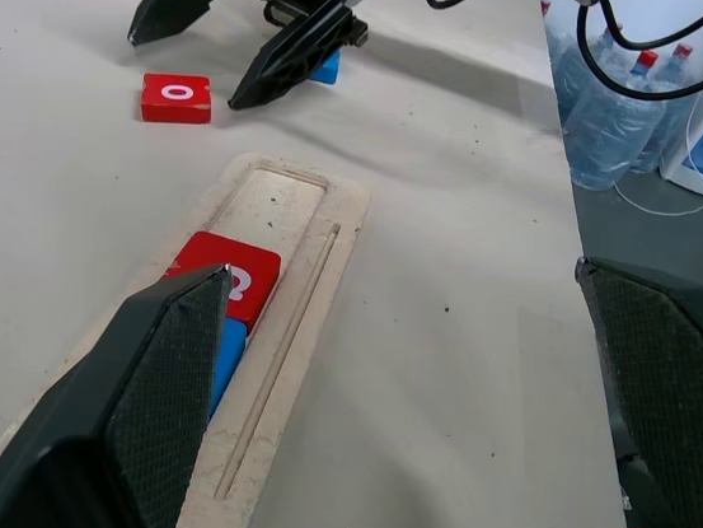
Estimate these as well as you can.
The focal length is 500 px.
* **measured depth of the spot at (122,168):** 0.200 m
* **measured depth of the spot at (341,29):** 0.252 m
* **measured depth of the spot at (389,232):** 0.205 m
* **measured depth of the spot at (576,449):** 0.151 m
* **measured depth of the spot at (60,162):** 0.196 m
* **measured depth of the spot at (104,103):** 0.230 m
